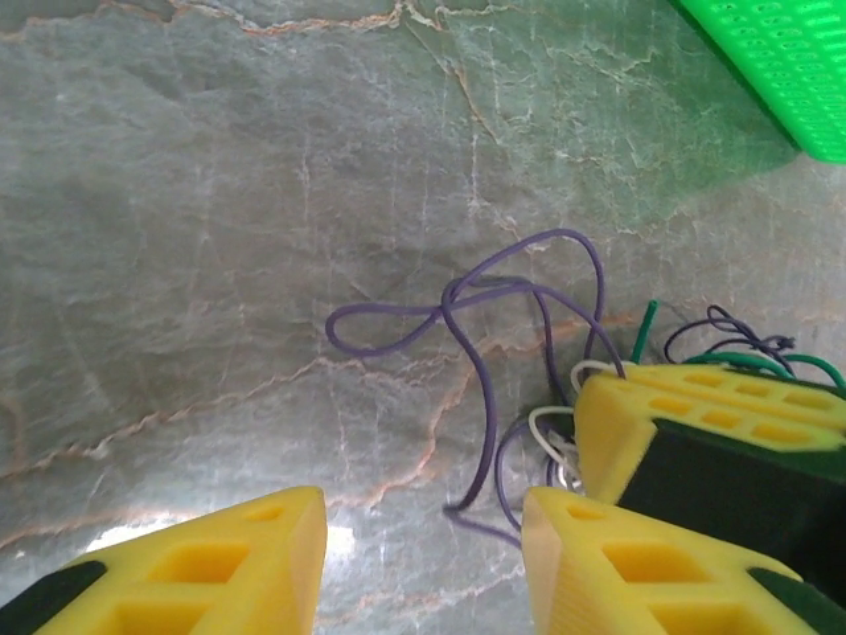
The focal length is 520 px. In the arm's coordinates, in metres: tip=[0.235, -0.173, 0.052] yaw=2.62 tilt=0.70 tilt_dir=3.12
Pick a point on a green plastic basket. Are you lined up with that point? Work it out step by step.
Green plastic basket: at (785, 45)
Where the gripper would land, going straight down: (320, 441)
Error right in the picture ≈ 0.160 m
Error up in the picture ≈ 0.113 m
Picture right, in the arm's axes = (cos(yaw), sin(yaw)) = (cos(2.62), sin(2.62)) = (-0.867, 0.498)
Picture up, in the arm's axes = (-sin(yaw), cos(yaw)) = (-0.498, -0.867)
Move = error right × picture right + error up × picture up = 0.160 × (-0.867, 0.498) + 0.113 × (-0.498, -0.867) = (-0.195, -0.018) m
Goal = tip + move = (0.235, -0.173) + (-0.195, -0.018) = (0.040, -0.191) m
Length of the move = √((-0.195)² + (-0.018)²) = 0.196 m
Lined up (within 0.02 m)? 0.196 ≥ 0.02, so no
